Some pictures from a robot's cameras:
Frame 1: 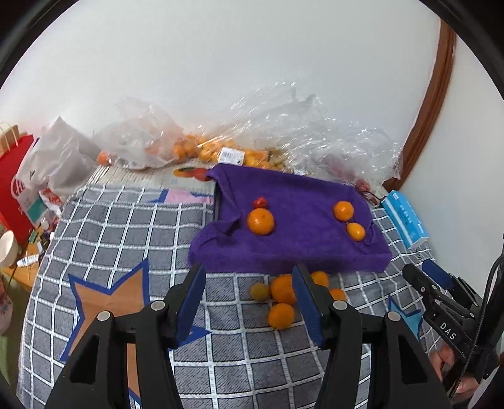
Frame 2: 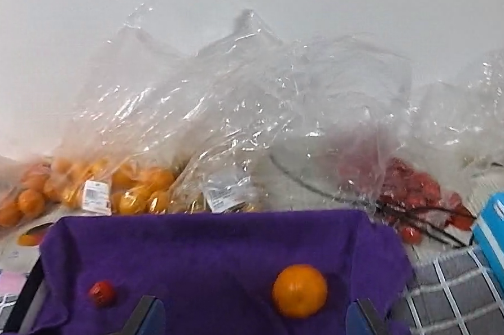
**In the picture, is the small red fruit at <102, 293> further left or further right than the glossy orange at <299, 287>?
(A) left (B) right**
(A) left

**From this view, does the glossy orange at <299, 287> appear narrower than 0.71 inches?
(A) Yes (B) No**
(B) No

